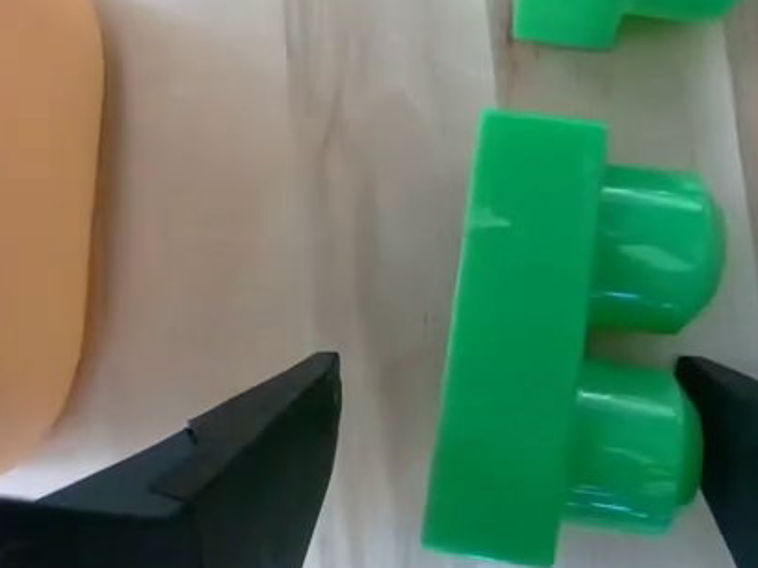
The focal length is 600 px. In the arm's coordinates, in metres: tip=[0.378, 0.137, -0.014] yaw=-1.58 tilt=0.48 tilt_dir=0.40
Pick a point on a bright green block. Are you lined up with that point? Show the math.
Bright green block: pixel (548, 413)
Where the gripper would land: (524, 385)
Offset right in the picture ≈ 0.007 m
Offset up in the picture ≈ 0.000 m
Picture right, in the arm's axes = (cos(yaw), sin(yaw)) = (cos(-1.58), sin(-1.58)) = (-0.009, -1.000)
Picture up, in the arm's axes = (-sin(yaw), cos(yaw)) = (1.000, -0.009)
Move = offset right · picture right + offset up · picture up = 0.007 · (-0.009, -1.000) + 0.000 · (1.000, -0.009) = (0.000, -0.007) m
Target = tip + move = (0.378, 0.137) + (0.000, -0.007) = (0.378, 0.130) m
Distance to move = √(0.000² + (-0.007)²) = 0.007 m
Lined up (within 0.02 m)? 0.007 < 0.02, so yes
